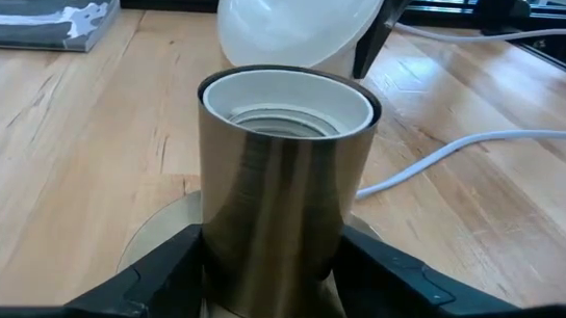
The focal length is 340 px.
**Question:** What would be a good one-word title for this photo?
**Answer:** Workbench

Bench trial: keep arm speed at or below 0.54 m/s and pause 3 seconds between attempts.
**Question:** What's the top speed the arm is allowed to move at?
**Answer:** 0.54 m/s

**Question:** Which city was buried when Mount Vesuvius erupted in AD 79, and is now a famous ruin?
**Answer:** Pompeii

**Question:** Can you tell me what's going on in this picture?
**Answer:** A hollow metallic cylinder with a white lining stands on a wooden surface between two black gripper fingers, with a rounded white object and a pale cable behind it.

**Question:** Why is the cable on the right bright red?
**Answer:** It isn't red; it's whitish.

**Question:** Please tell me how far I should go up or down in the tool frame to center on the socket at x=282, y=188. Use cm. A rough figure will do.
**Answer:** up: 3 centimeters

